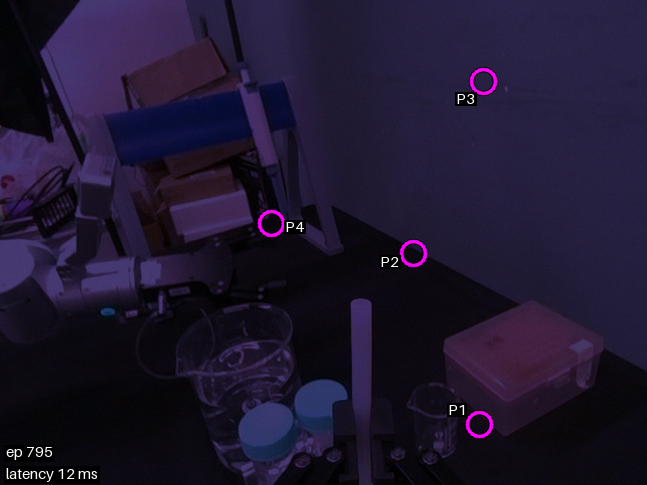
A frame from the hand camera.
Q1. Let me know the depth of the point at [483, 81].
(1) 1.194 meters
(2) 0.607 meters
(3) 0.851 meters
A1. 3

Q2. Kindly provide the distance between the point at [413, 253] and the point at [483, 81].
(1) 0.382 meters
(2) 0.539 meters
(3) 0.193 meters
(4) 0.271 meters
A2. 1

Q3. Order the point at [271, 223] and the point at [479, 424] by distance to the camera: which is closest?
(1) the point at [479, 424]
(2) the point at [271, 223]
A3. 1

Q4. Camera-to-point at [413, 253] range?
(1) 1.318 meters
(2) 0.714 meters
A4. 2

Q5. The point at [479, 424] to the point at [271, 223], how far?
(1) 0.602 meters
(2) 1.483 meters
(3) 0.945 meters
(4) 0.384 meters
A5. 1

